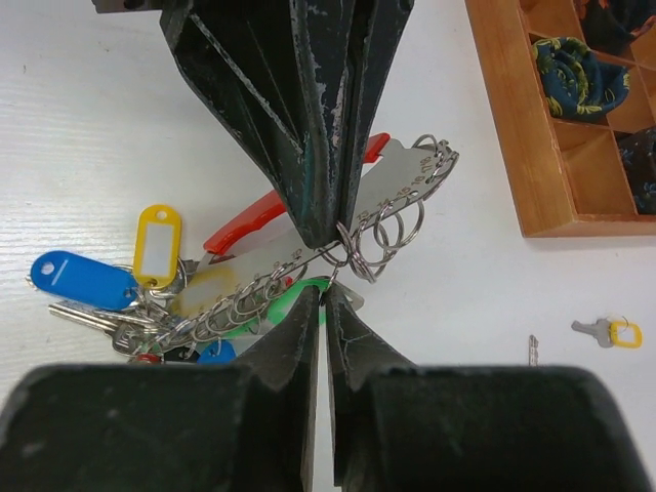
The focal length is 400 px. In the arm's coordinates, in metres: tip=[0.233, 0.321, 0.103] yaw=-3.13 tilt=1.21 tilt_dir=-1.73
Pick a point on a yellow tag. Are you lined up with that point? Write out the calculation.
Yellow tag: pixel (160, 222)
Spot straight below the gripper: (254, 318)
Error right in the image ≈ -0.056 m
Error up in the image ≈ 0.046 m
Image right, in the arm's axes = (cos(yaw), sin(yaw)) = (cos(-3.13), sin(-3.13)) = (-1.000, -0.012)
Image up, in the arm's axes = (-sin(yaw), cos(yaw)) = (0.012, -1.000)
Move = error right × image right + error up × image up = -0.056 × (-1.000, -0.012) + 0.046 × (0.012, -1.000) = (0.057, -0.045) m
Target = tip + move = (0.233, 0.321) + (0.057, -0.045) = (0.290, 0.276) m
Distance to move = √(0.057² + (-0.045)²) = 0.073 m
Lined up (within 0.02 m)? 0.073 ≥ 0.02, so no
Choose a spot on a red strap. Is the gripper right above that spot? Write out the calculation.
Red strap: pixel (270, 207)
Spot straight below the gripper: (254, 318)
Error right in the image ≈ -0.006 m (measured in the arm's xy plane; from this camera angle, the point appears right of the landing spot)
Error up in the image ≈ 0.051 m
Image right, in the arm's axes = (cos(yaw), sin(yaw)) = (cos(-3.13), sin(-3.13)) = (-1.000, -0.012)
Image up, in the arm's axes = (-sin(yaw), cos(yaw)) = (0.012, -1.000)
Move = error right × image right + error up × image up = -0.006 × (-1.000, -0.012) + 0.051 × (0.012, -1.000) = (0.007, -0.051) m
Target = tip + move = (0.233, 0.321) + (0.007, -0.051) = (0.240, 0.270) m
Distance to move = √(0.007² + (-0.051)²) = 0.051 m
Lined up (within 0.02 m)? 0.051 ≥ 0.02, so no
